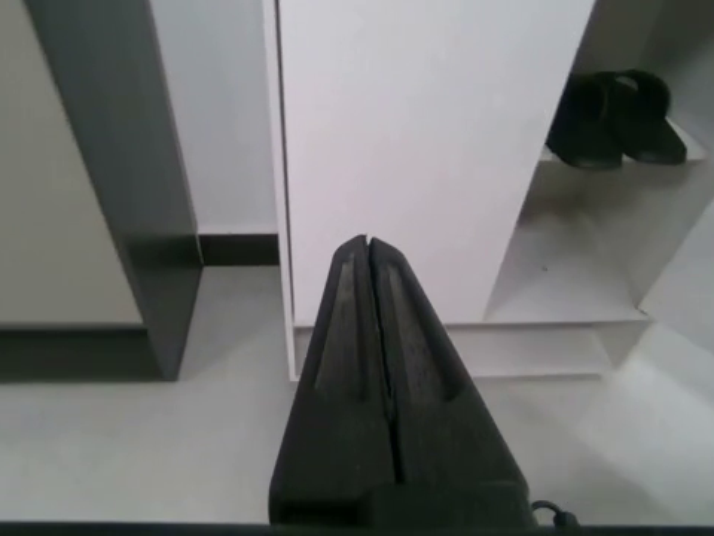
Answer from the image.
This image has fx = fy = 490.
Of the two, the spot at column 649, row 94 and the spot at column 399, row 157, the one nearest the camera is the spot at column 399, row 157.
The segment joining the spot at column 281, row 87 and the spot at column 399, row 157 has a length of 118 mm.
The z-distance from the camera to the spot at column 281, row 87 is 390 mm.
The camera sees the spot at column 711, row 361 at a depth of 750 mm.
